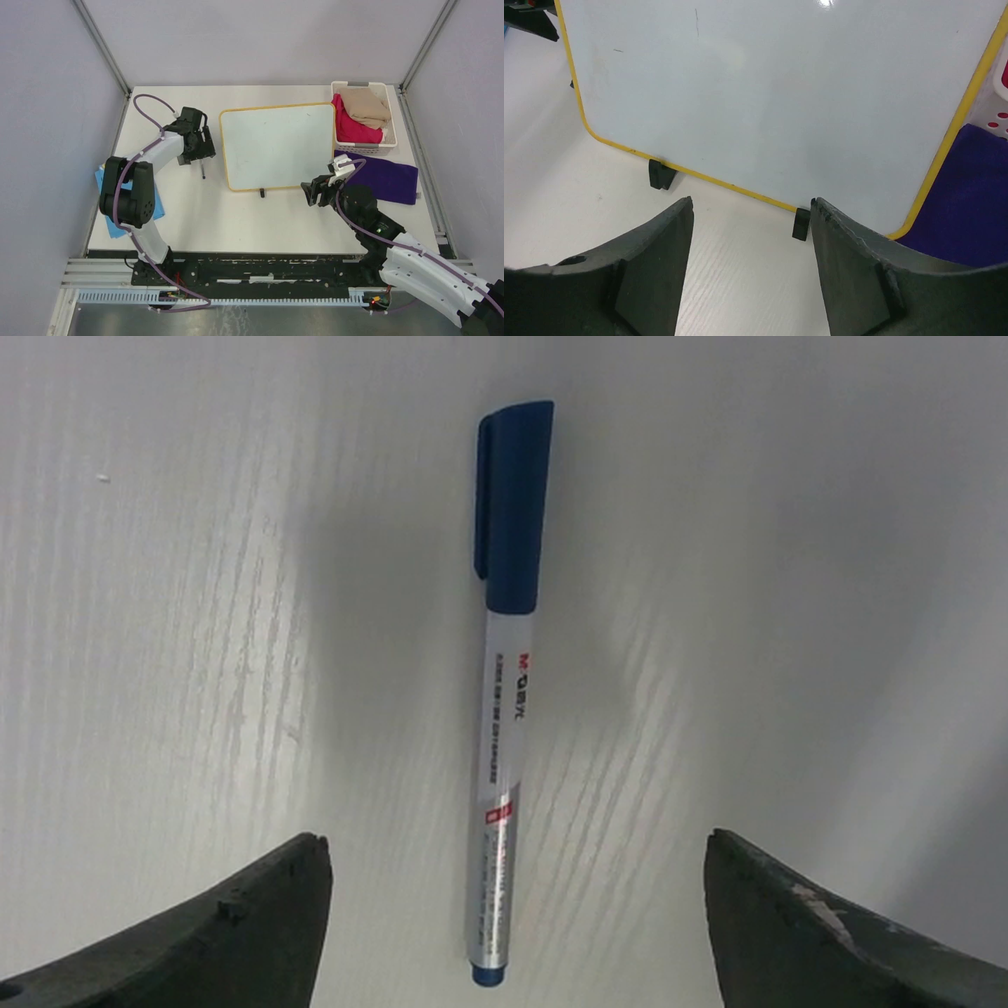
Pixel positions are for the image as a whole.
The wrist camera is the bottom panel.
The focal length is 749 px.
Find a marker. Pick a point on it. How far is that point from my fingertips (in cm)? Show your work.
Where the fingertips would meet: pixel (514, 846), depth ≈ 14.9 cm
Marker: pixel (505, 682), depth ≈ 16.5 cm
Ahead = object depth − fingertip depth = 16.5 − 14.9 = 1.6 cm
Right of the fingertips ≈ -0.2 cm
Down from the fingertips ≈ -3.4 cm
Total distance = √(ahead² + right² + down²) = √(1.6² + (-0.2)² + (-3.4)²) = 3.8 cm
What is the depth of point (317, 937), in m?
0.135
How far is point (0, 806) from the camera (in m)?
0.173
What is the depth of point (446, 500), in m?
0.155
